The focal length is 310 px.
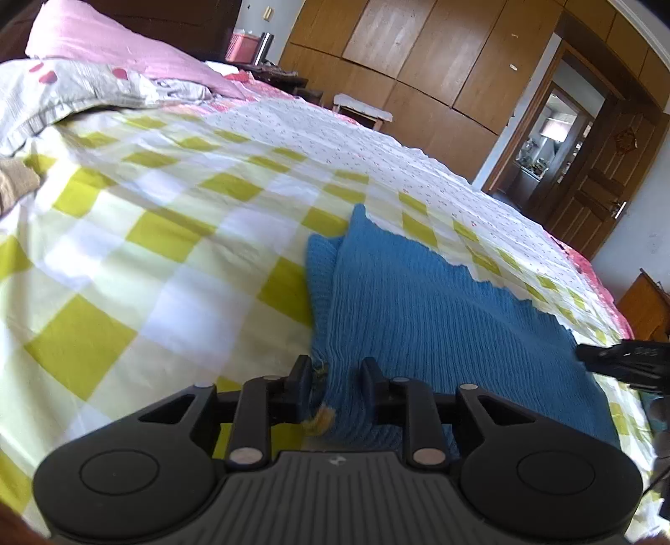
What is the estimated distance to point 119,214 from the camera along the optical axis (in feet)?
0.638

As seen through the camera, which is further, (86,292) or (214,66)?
(214,66)

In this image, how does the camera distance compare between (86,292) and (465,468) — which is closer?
(465,468)

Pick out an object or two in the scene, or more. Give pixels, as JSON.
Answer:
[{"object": "ribbed blue knit garment", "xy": [440, 319]}]

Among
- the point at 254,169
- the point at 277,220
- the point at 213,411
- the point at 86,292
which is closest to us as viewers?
the point at 213,411

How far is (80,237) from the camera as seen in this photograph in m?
0.174

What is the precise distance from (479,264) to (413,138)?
6.265ft

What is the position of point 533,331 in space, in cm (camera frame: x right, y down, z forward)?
(21.4, 4.4, 28.9)

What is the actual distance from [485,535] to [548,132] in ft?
19.915

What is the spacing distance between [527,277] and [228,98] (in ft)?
2.779

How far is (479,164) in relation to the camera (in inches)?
78.53

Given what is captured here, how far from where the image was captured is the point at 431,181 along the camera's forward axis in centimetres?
74.1

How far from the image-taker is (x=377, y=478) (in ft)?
0.175

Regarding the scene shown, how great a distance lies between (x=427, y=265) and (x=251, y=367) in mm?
198

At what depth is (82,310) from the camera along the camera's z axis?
0.473ft

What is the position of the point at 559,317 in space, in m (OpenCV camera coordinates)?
(0.362, 0.042, 0.411)

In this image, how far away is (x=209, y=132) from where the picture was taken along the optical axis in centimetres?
43.9

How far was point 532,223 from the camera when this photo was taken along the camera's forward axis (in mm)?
1063
